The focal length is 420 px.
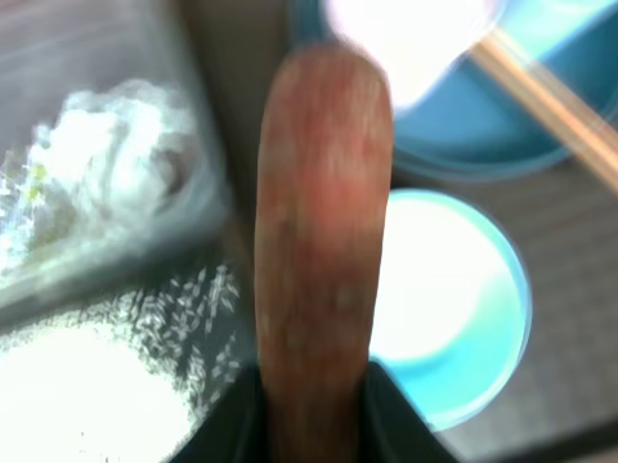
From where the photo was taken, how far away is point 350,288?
75mm

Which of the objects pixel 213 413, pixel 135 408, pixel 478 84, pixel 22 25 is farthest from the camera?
pixel 22 25

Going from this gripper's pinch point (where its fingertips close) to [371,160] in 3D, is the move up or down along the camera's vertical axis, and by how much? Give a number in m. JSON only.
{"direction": "up", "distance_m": 0.046}

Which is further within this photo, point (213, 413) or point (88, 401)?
point (88, 401)

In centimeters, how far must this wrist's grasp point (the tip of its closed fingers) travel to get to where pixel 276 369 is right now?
1.9

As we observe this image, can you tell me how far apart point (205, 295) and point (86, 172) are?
0.11 meters

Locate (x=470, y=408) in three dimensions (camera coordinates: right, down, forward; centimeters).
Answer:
(8.4, 9.2, 21.6)

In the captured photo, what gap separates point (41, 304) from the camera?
272mm

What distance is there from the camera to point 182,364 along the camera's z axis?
0.865ft

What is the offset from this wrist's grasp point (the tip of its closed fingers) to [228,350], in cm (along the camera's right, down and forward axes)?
(-4.9, 4.2, 16.9)

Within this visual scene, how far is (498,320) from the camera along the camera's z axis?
0.23 m

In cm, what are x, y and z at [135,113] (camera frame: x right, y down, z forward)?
(-11.5, -7.8, 27.7)

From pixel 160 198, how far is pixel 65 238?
2.71 inches

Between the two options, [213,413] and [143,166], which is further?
[143,166]

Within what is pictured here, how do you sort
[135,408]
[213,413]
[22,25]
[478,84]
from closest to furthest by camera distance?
[213,413]
[135,408]
[478,84]
[22,25]

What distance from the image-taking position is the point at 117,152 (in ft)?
0.87

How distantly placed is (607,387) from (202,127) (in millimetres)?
307

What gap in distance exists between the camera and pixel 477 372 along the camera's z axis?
23.0cm

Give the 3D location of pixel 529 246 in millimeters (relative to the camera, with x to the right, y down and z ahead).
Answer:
(142, 10, 268)

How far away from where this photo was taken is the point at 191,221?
0.893ft

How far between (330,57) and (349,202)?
0.03 metres

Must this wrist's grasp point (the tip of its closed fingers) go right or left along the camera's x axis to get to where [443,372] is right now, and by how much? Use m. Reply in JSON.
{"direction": "right", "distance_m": 0.081}

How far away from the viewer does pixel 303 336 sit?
0.07 metres

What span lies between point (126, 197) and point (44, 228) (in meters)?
0.06

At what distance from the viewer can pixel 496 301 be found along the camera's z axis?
237mm

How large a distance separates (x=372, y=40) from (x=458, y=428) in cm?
22.7

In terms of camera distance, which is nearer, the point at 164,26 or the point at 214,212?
the point at 214,212
